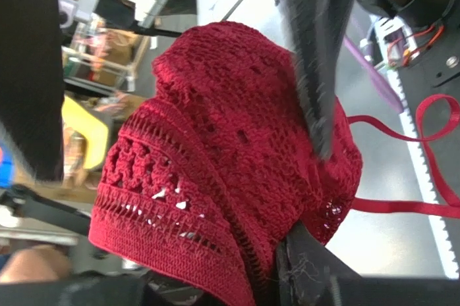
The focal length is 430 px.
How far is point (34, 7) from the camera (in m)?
0.137
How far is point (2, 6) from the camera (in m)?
0.125
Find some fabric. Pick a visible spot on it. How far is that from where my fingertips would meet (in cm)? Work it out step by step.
Where the fingertips would meet: pixel (258, 203), depth ≈ 14.9 cm
Fabric: pixel (217, 176), depth ≈ 9.0 cm
Ahead = object depth − fingertip depth = 9.0 − 14.9 = -5.9 cm
Right of the fingertips ≈ -0.8 cm
Down from the fingertips ≈ -1.2 cm
Total distance = √(ahead² + right² + down²) = √((-5.9)² + (-0.8)² + (-1.2)²) = 6.1 cm
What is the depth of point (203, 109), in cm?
9.9
